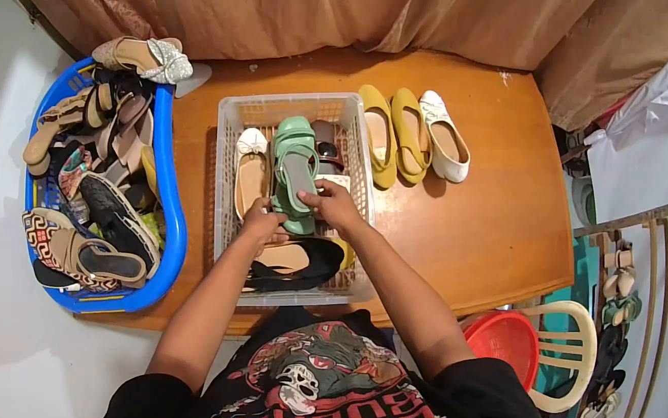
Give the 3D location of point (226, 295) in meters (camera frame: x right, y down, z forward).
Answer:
(-0.164, 0.136, 0.456)

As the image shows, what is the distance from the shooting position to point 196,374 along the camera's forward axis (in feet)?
1.164

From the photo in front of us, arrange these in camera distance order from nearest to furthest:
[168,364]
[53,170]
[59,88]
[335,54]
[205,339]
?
[168,364], [205,339], [53,170], [59,88], [335,54]

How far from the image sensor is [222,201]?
61.3 cm

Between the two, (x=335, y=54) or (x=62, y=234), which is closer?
(x=62, y=234)

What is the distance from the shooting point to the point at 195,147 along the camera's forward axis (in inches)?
29.10

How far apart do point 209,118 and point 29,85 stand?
1.739ft

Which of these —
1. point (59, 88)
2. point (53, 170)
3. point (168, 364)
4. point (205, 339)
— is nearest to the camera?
point (168, 364)

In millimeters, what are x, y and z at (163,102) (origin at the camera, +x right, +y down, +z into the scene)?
(-335, -214, 535)

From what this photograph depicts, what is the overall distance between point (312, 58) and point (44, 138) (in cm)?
73.0

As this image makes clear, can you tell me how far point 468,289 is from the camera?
0.756 metres

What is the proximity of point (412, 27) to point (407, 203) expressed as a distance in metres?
0.457

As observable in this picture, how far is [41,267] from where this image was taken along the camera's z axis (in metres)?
0.423

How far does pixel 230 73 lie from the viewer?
0.787m

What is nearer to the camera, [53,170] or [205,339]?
[205,339]

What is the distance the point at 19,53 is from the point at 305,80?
0.821 m

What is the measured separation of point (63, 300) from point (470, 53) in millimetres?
1299

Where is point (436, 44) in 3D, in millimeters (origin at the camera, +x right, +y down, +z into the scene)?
(344, -505, 857)

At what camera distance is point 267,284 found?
641 mm

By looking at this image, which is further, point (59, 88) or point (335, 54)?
point (335, 54)

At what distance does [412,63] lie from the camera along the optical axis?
2.825 ft

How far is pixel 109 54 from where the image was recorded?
1.608 feet

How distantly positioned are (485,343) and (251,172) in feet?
3.422
